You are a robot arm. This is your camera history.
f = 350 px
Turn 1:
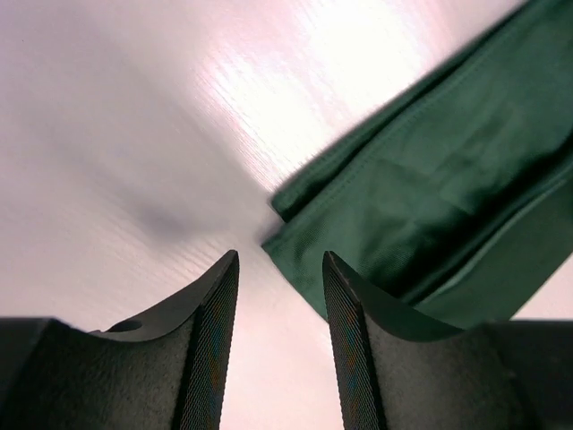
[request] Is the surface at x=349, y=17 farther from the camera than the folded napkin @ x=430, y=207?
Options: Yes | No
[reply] No
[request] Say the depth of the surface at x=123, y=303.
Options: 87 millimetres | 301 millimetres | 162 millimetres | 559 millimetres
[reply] 162 millimetres
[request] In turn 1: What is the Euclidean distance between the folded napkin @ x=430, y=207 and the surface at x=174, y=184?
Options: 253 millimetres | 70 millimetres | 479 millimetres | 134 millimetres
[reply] 134 millimetres
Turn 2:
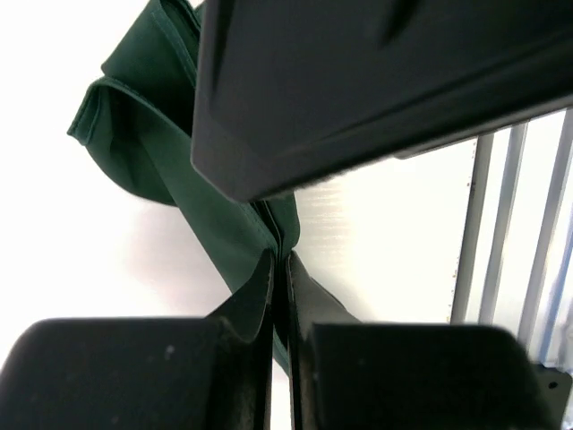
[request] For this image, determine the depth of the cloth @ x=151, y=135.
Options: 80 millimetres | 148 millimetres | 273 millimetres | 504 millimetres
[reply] 148 millimetres
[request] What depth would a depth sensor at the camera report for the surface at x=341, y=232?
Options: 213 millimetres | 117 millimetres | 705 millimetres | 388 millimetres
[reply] 213 millimetres
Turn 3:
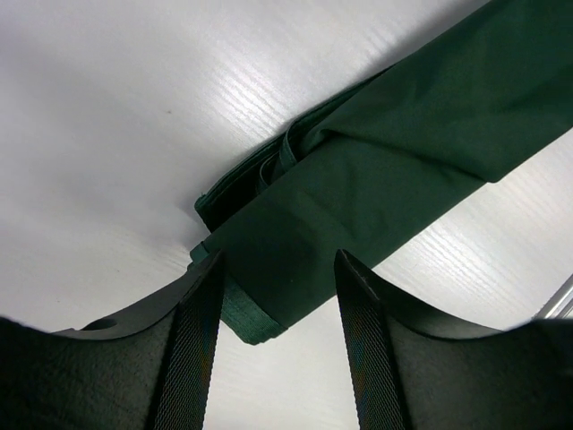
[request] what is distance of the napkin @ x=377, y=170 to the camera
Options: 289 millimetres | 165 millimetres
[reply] 165 millimetres
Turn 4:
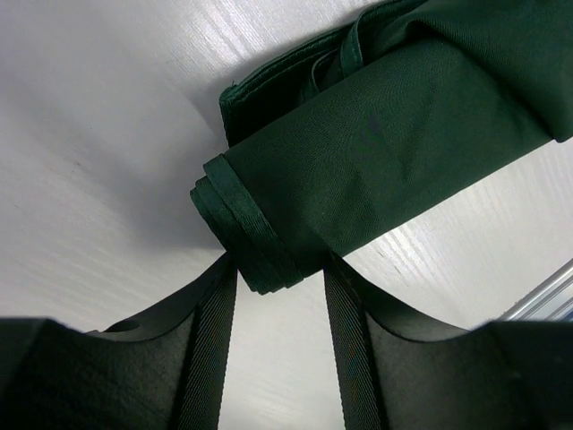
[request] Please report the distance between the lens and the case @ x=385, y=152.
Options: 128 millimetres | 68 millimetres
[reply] 128 millimetres
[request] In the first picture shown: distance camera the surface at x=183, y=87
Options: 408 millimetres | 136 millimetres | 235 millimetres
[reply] 136 millimetres
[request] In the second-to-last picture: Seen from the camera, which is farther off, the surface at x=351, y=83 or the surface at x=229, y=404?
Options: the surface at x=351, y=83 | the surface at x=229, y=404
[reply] the surface at x=229, y=404
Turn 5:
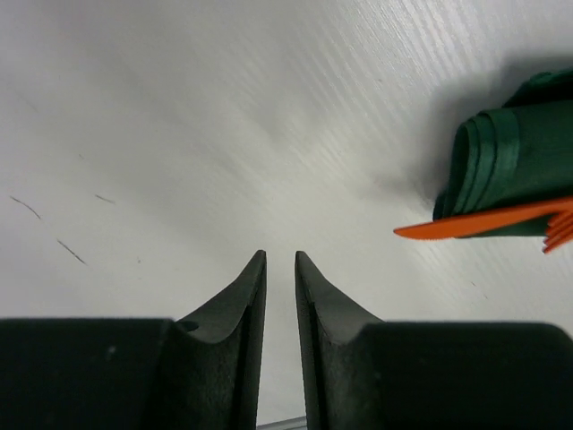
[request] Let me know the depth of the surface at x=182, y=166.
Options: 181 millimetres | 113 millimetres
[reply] 181 millimetres
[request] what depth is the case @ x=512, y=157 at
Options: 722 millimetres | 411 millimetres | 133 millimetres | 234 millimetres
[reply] 133 millimetres
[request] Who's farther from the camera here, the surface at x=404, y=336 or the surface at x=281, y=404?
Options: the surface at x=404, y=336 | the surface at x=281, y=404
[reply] the surface at x=281, y=404
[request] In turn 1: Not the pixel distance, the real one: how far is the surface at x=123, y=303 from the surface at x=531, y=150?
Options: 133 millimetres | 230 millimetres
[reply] 230 millimetres
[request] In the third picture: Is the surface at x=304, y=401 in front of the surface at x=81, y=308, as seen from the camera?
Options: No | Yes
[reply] No
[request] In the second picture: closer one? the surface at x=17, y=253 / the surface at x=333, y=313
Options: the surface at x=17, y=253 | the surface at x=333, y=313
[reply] the surface at x=333, y=313
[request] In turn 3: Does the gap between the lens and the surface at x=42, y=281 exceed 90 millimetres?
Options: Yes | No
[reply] Yes
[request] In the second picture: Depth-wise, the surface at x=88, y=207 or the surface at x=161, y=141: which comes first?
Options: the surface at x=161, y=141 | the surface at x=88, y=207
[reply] the surface at x=161, y=141
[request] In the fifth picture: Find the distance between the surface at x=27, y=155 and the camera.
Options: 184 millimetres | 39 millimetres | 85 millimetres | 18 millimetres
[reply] 184 millimetres
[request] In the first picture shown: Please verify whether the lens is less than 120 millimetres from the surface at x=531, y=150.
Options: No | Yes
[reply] No
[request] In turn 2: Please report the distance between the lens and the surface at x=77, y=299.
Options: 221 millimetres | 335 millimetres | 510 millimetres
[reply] 221 millimetres
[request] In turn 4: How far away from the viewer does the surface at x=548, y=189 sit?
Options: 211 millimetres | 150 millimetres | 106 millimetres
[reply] 211 millimetres
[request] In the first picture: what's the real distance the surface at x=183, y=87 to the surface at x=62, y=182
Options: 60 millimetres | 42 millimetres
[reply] 60 millimetres
